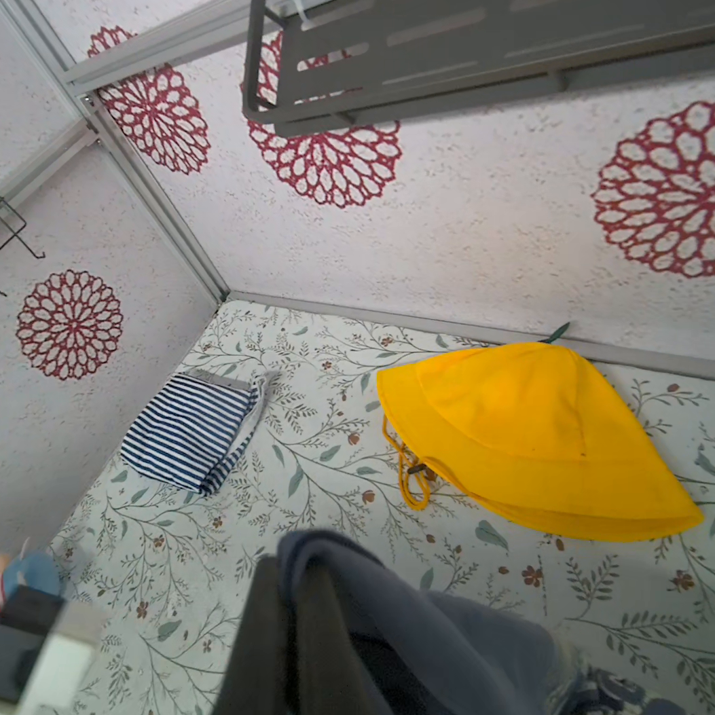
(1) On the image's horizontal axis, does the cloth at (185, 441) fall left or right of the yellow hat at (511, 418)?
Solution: left
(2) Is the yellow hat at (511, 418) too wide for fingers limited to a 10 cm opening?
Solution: yes
